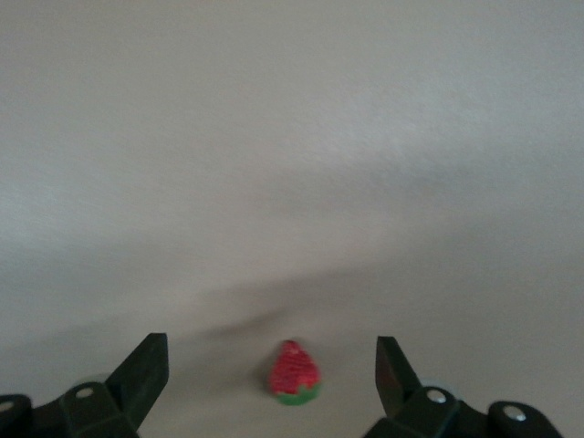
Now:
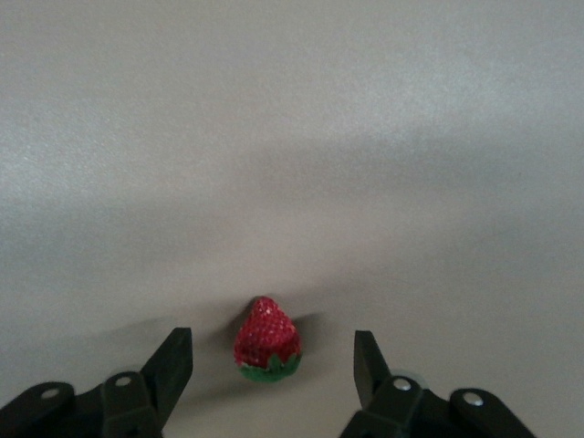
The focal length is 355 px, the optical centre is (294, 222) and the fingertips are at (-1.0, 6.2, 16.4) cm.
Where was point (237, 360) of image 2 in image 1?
[272, 390]
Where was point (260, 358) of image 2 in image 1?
[290, 388]
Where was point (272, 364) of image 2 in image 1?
[300, 391]
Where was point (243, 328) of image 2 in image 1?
[275, 365]
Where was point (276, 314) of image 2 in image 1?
[300, 353]
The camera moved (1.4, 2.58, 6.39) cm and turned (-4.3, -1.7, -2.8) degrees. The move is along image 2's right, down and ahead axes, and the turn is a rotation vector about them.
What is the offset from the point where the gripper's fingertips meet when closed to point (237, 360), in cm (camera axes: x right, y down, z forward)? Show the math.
Same point in image 1: (272, 390)
Lens distortion: small
With the camera's turn undone = (272, 390) rotated by (4.3, 1.7, 2.8) degrees = (276, 357)
Shift in x = 276 − 237 = 39 px
Pixels from centre = 276 − 294 = -18 px
Depth = (focal length × move right − pixels from centre × move ahead) / shift = (355 × 1.4 − (-18) × 6.39) / 39 = (497 − (-115.02)) / 39 = 612.02 / 39 = 15.7 cm
Right of the camera = (x − centre x) × depth / focal length = (237 − 294) × 15.7 / 355 = -2.5 cm
Down from the camera = (y − centre y) × depth / focal length = (360 − 222) × 15.7 / 355 = 6.1 cm
Offset = (right, down, depth) − fingertips = (-2.5, 6.1, 15.7) − (-1.0, 6.2, 16.4) = (-1.5, -0.1, -0.7) cm
Would closing now pinch that exact spot? yes
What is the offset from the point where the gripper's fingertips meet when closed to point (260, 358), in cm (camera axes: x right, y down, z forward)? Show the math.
Same point in image 1: (290, 388)
Lens distortion: small
With the camera's turn undone = (290, 388) rotated by (4.3, 1.7, 2.8) degrees = (293, 356)
Shift in x = 293 − 260 = 33 px
Pixels from centre = 293 − 294 = -1 px
Depth = (focal length × move right − pixels from centre × move ahead) / shift = (355 × 1.4 − (-1) × 6.39) / 33 = (497 − (-6.39)) / 33 = 503.39 / 33 = 15.3 cm
Right of the camera = (x − centre x) × depth / focal length = (260 − 294) × 15.3 / 355 = -1.5 cm
Down from the camera = (y − centre y) × depth / focal length = (358 − 222) × 15.3 / 355 = 5.9 cm
Offset = (right, down, depth) − fingertips = (-1.5, 5.9, 15.3) − (-1.0, 6.2, 16.4) = (-0.5, -0.3, -1.1) cm
Would closing now pinch that exact spot? yes
